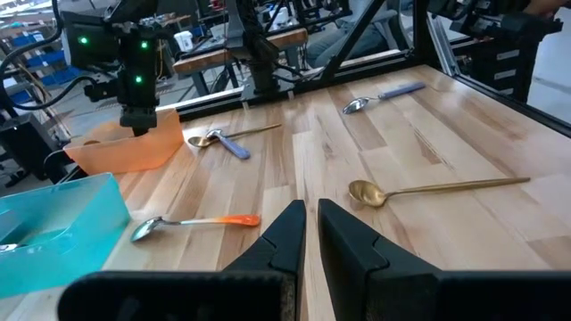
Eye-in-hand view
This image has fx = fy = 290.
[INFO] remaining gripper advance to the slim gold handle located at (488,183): 173 mm.
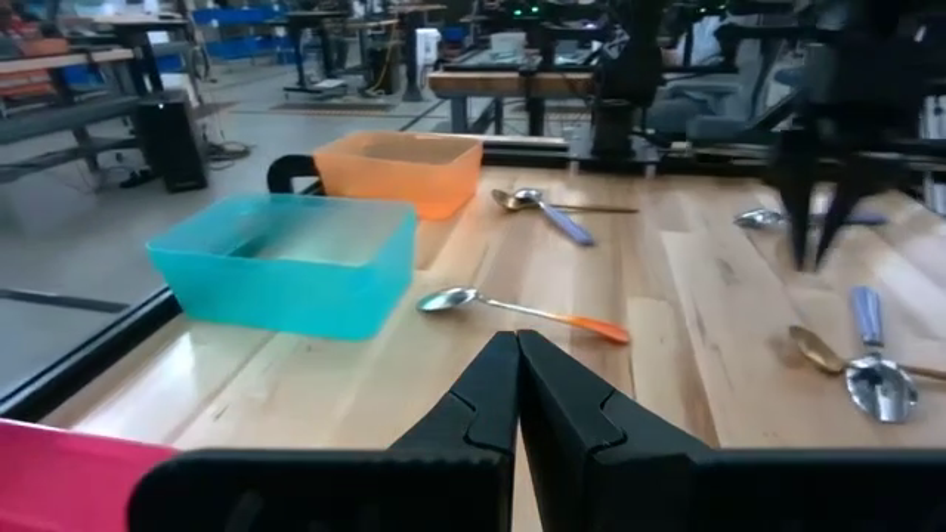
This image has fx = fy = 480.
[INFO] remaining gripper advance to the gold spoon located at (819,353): 189 mm.
